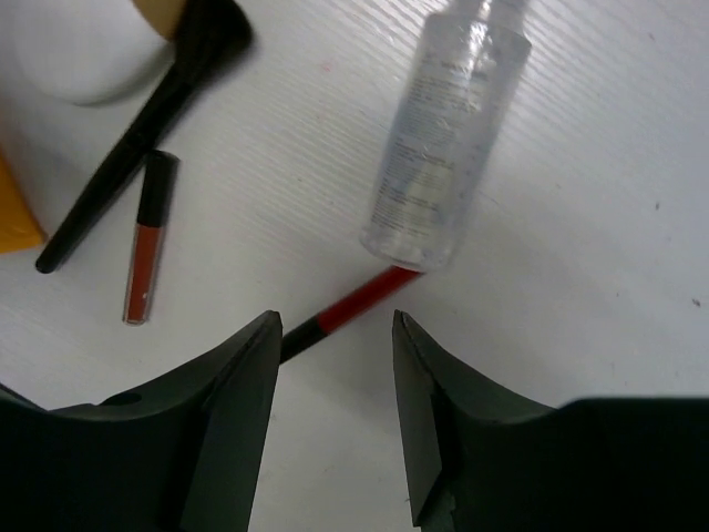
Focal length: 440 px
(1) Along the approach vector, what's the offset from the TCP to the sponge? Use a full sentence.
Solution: The forward offset of the sponge from the gripper's fingertips along the tool axis is 9.4 cm.
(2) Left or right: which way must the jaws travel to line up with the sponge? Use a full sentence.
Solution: Relative to my fingers, the sponge is on my left.
